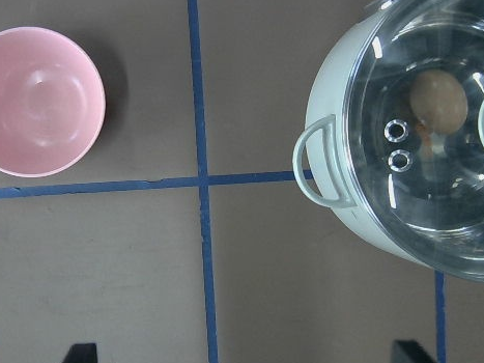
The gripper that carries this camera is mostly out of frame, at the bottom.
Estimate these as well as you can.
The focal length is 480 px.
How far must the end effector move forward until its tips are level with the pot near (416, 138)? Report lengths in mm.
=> 275 mm.
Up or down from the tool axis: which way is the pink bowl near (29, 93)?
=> Up.
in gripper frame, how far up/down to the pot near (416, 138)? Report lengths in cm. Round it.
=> Up by 7 cm.
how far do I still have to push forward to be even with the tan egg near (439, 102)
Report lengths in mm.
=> 261 mm.
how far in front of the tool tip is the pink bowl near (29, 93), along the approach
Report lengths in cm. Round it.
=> 33 cm.
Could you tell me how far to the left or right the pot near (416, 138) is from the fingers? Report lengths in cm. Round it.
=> Right by 18 cm.
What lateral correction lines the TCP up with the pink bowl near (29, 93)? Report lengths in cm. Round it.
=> Left by 19 cm.
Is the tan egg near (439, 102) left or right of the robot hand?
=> Right.
